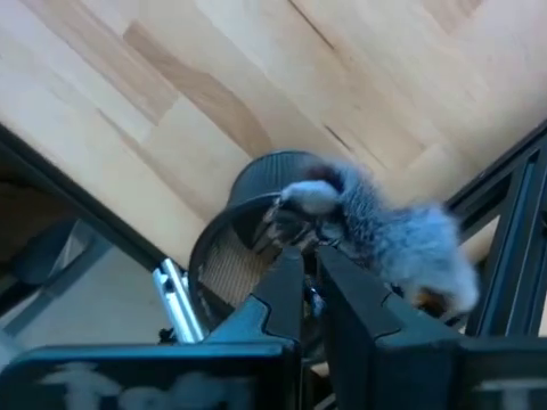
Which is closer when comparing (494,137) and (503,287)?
(503,287)

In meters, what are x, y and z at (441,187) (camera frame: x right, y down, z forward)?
(0.112, -0.012, 0.245)

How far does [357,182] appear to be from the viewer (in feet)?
0.44

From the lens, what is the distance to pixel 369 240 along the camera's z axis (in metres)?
0.13

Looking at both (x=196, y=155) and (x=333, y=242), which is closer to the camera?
(x=333, y=242)

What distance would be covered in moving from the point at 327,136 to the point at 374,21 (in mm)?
71

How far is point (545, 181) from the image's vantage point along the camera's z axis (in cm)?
19.6

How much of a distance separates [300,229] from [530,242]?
12.1cm

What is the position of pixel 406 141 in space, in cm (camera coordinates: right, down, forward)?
(8.5, -4.1, 23.6)

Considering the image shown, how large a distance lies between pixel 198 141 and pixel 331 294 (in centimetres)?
18.1

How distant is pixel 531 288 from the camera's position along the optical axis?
0.17 metres

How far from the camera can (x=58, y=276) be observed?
0.69 meters

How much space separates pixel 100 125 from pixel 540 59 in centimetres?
27.3

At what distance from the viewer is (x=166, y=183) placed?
0.25 m

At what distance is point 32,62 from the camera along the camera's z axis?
9.00 inches

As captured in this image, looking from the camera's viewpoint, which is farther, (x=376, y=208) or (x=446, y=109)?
(x=446, y=109)

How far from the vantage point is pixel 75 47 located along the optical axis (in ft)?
0.74
